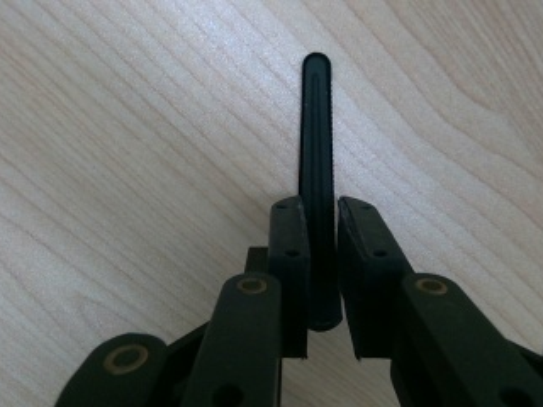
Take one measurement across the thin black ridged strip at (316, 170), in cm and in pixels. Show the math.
Physical span ≈ 7.8 cm
Opposite edges: (311, 53), (323, 329)
Span in the image = √((323 − 311)² + (329 − 53)²) = 276 px
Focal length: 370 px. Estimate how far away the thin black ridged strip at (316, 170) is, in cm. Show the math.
Depth = focal length × physical span ÷ span in the image = 370 × 7.8 ÷ 276 = 10.5 cm
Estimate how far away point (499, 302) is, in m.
0.12
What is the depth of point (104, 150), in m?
0.11
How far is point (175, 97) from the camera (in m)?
0.10
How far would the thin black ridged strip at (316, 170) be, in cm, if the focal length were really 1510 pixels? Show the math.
Depth = focal length × physical span ÷ span in the image = 1510 × 7.8 ÷ 276 = 42.7 cm
